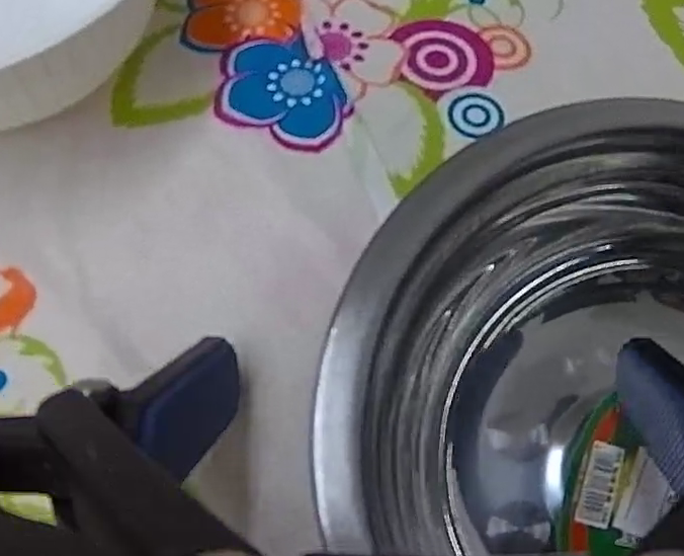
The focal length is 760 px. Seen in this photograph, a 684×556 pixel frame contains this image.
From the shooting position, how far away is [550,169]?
0.462 feet

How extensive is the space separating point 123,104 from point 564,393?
135 mm

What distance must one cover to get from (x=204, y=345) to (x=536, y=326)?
0.071m

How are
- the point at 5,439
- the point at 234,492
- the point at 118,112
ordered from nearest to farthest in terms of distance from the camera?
1. the point at 5,439
2. the point at 234,492
3. the point at 118,112

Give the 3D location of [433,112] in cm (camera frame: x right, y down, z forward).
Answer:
(2.5, -4.5, 20.0)

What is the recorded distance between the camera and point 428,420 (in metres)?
0.144

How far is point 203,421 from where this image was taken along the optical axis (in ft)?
0.425

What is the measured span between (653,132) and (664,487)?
0.267ft

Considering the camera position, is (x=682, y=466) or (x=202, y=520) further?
(x=682, y=466)

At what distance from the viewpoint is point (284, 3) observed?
0.214 meters

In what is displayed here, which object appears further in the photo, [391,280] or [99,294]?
[99,294]

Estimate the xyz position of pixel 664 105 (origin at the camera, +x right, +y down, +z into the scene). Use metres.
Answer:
(0.065, -0.034, 0.140)

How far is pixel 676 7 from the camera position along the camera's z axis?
224mm

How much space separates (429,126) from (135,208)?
81mm

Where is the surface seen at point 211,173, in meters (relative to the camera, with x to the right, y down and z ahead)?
(-0.033, -0.026, 0.189)

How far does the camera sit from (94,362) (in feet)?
0.550

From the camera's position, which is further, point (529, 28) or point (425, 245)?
point (529, 28)

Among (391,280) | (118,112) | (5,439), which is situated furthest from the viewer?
(118,112)

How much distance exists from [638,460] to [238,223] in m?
0.110

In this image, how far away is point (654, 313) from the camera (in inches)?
6.41

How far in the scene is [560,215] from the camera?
14.8 cm

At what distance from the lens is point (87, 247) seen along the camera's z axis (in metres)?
0.179
